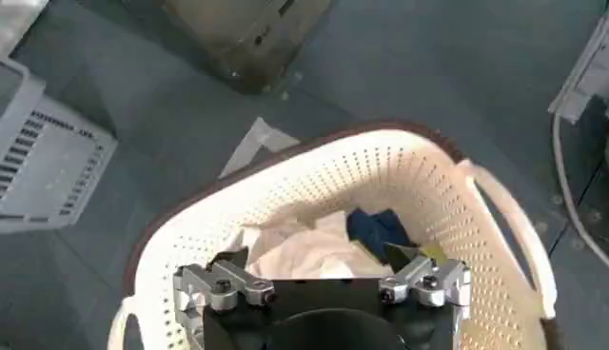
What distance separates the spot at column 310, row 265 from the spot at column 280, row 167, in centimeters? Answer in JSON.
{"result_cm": 13.0}
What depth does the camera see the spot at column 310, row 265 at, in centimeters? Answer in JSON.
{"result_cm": 38.6}
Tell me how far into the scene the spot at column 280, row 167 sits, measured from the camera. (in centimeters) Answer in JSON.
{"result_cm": 34.3}
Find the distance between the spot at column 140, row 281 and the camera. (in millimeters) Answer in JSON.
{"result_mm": 361}
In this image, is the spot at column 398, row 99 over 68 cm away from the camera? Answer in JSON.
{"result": false}
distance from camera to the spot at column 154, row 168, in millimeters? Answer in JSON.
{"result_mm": 643}
